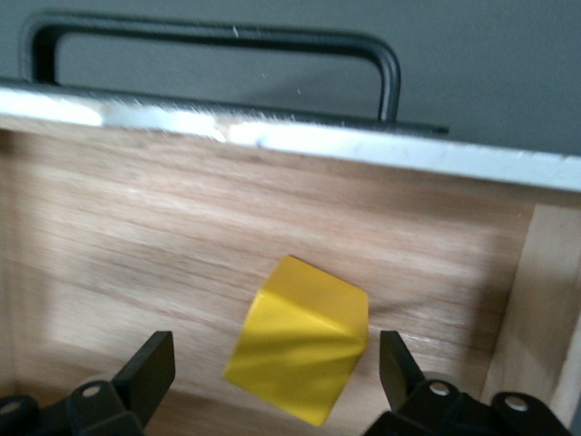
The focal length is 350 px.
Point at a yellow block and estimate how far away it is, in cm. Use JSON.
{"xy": [301, 345], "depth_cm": 14.7}
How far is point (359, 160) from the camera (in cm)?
10.4
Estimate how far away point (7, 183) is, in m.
0.201
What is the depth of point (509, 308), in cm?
17.5
